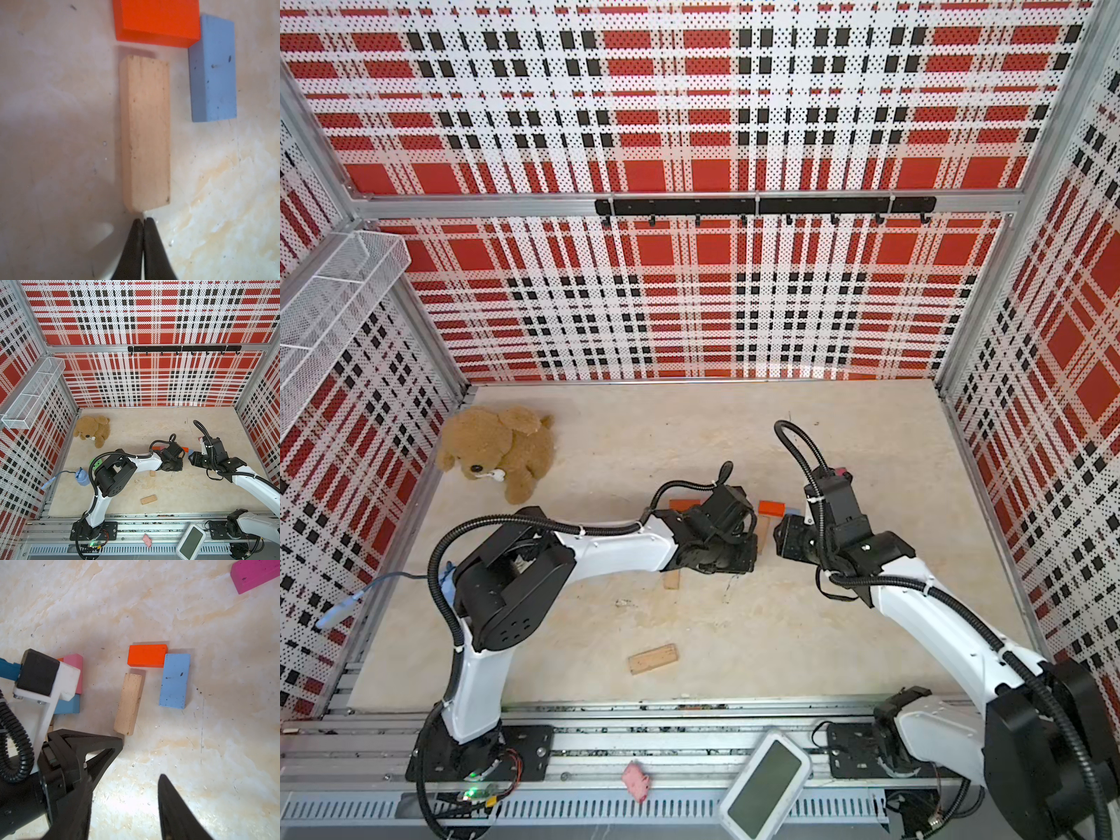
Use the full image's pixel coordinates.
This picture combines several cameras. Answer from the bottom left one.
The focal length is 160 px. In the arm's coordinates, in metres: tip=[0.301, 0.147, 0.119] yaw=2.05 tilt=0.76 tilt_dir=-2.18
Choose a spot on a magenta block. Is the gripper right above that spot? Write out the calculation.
Magenta block: at (265, 572)
Spot straight below the gripper: (158, 758)
Error right in the picture ~ 0.119 m
Error up in the picture ~ 0.179 m
Picture right, in the arm's axes = (cos(yaw), sin(yaw)) = (cos(2.05), sin(2.05)) = (-0.461, 0.887)
Picture up, in the arm's axes = (-sin(yaw), cos(yaw)) = (-0.887, -0.461)
Move = error right * picture right + error up * picture up = 0.119 * (-0.461, 0.887) + 0.179 * (-0.887, -0.461) = (-0.214, 0.023) m
Goal = tip + move = (0.301, 0.147) + (-0.214, 0.023) = (0.087, 0.170) m
Distance to move = sqrt((-0.214)**2 + 0.023**2) = 0.215 m
Lined up (within 0.02 m)? 0.215 >= 0.02, so no
